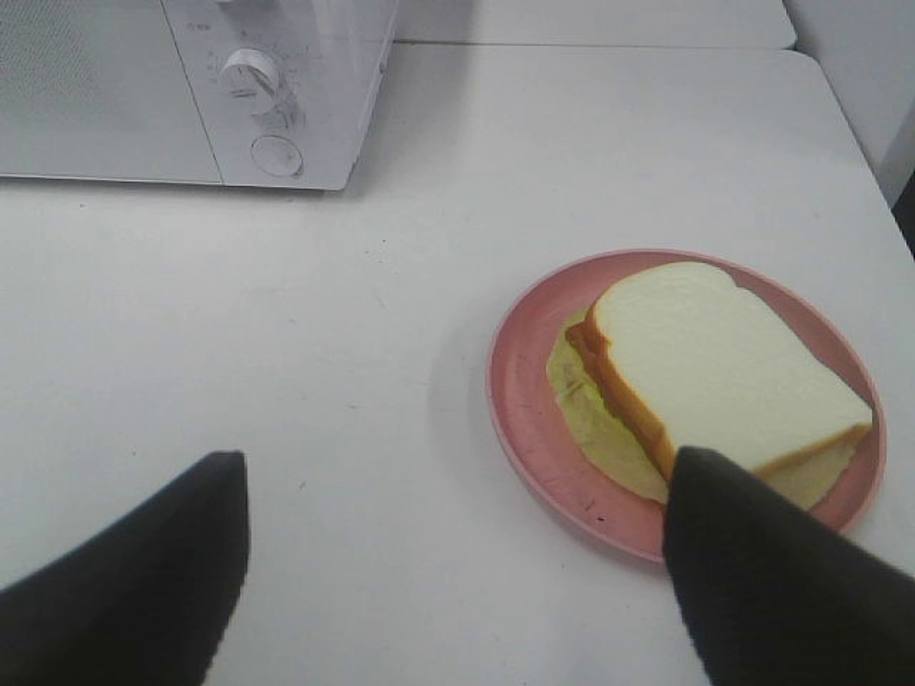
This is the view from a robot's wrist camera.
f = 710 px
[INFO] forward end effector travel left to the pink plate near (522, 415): 254 millimetres
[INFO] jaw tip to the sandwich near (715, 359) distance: 286 millimetres
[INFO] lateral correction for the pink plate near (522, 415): Right
